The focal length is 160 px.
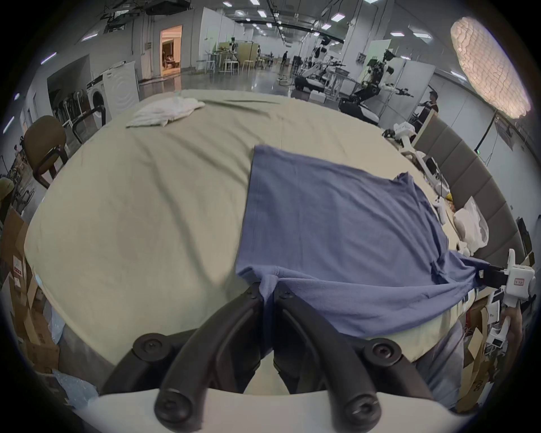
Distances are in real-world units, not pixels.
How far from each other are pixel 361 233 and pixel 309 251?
0.122 meters

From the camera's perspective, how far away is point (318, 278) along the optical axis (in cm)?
21.4

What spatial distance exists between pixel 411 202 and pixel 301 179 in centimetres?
36.3

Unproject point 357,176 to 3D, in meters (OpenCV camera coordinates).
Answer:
(0.227, -0.106, 0.373)

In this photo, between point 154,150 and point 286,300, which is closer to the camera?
point 286,300

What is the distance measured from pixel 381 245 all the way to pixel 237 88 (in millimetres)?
3461

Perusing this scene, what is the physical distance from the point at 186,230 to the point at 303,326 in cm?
21.8

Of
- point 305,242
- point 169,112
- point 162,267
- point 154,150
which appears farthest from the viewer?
point 169,112

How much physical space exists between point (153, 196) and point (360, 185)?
460 mm

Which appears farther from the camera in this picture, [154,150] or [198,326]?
[154,150]

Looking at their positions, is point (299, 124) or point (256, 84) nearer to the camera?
point (299, 124)

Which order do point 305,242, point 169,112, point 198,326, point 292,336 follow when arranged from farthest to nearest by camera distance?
1. point 169,112
2. point 305,242
3. point 198,326
4. point 292,336

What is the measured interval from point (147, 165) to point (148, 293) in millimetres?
280

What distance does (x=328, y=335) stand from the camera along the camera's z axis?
5.3cm

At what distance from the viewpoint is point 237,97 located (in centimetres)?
61.4

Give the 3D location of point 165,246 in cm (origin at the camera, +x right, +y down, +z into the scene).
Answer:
(-15.6, 4.4, 20.1)

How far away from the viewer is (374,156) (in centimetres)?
49.7

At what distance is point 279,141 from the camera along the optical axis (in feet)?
1.318

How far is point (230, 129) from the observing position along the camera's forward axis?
1.331 ft

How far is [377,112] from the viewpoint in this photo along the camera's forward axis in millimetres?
2512

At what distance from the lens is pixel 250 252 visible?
22.1cm

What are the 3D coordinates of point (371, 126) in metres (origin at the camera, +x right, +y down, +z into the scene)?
(0.634, -0.570, 0.777)

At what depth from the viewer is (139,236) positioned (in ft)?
0.652
